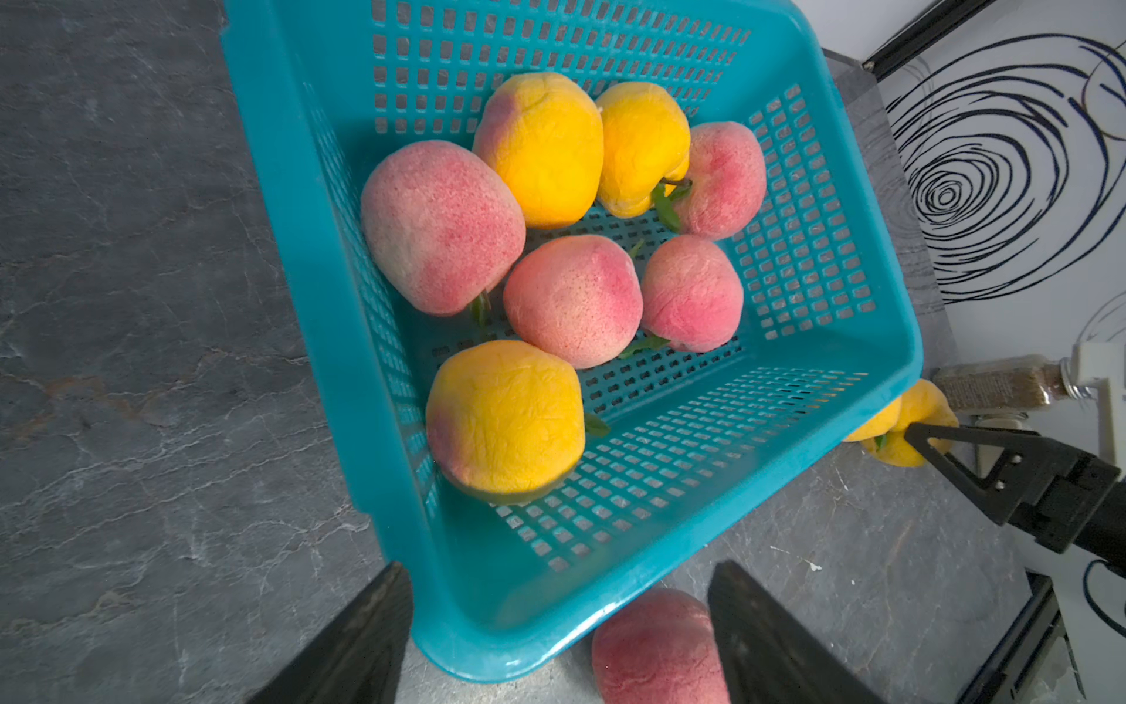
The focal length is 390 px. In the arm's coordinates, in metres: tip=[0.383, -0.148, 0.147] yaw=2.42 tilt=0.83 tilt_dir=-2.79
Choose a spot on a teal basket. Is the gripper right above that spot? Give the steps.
Teal basket: pixel (670, 549)
Where the gripper would land: (444, 511)
Gap right in the image ~ 0.065 m
Gap up in the image ~ -0.006 m
Image right, in the arm's axes = (cos(yaw), sin(yaw)) = (cos(2.42), sin(2.42)) = (-0.751, 0.661)
Image up, in the arm's axes = (-sin(yaw), cos(yaw)) = (-0.661, -0.751)
Move = gap right * image right + gap up * image up = 0.065 * (-0.751, 0.661) + (-0.006) * (-0.661, -0.751) = (-0.045, 0.047) m
New position = tip + move = (0.383, -0.148) + (-0.045, 0.047) = (0.338, -0.101) m
Distance to move = sqrt((-0.045)**2 + 0.047**2) = 0.065 m
Lined up (within 0.02 m)? 0.065 >= 0.02, so no
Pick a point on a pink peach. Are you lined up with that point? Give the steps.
Pink peach: pixel (658, 646)
Where the gripper would land: (444, 511)
Gap right in the image ~ 0.100 m
Gap up in the image ~ -0.061 m
Image right, in the arm's axes = (cos(yaw), sin(yaw)) = (cos(2.42), sin(2.42)) = (-0.751, 0.661)
Image up, in the arm's axes = (-sin(yaw), cos(yaw)) = (-0.661, -0.751)
Move = gap right * image right + gap up * image up = 0.100 * (-0.751, 0.661) + (-0.061) * (-0.661, -0.751) = (-0.035, 0.112) m
New position = tip + move = (0.383, -0.148) + (-0.035, 0.112) = (0.348, -0.036) m
Distance to move = sqrt((-0.035)**2 + 0.112**2) = 0.117 m
Lined up (within 0.02 m)? 0.117 >= 0.02, so no
